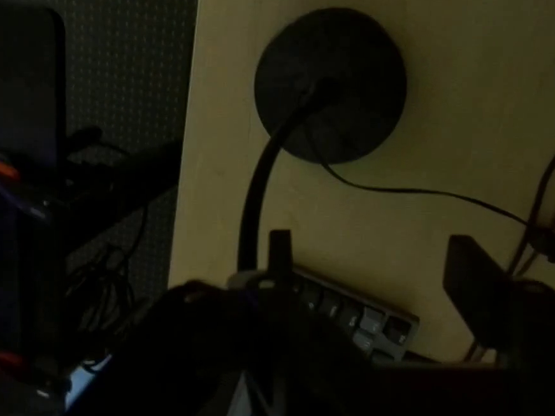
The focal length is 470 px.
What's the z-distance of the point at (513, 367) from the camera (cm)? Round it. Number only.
9

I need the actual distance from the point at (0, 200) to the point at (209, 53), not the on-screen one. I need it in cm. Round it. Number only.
29

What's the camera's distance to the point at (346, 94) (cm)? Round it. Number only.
37

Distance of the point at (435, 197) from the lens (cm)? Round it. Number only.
39

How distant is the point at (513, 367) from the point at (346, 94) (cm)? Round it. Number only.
30

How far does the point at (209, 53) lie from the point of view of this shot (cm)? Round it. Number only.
40

